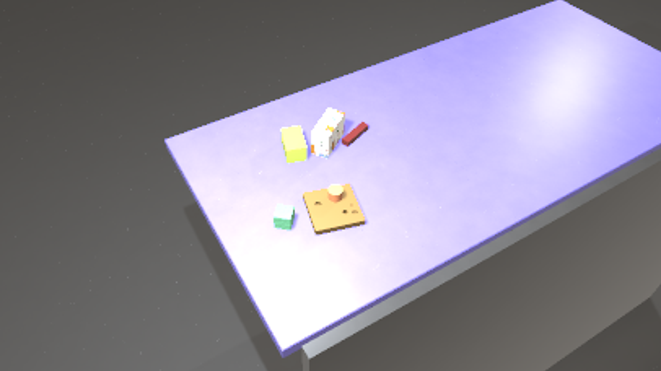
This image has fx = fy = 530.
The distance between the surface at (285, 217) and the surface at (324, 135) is 0.224 metres.
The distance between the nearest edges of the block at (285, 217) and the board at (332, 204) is 0.029 metres.
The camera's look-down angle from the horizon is 48 degrees.
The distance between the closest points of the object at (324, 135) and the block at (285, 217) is 0.186 metres.
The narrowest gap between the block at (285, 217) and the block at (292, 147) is 0.151 metres.
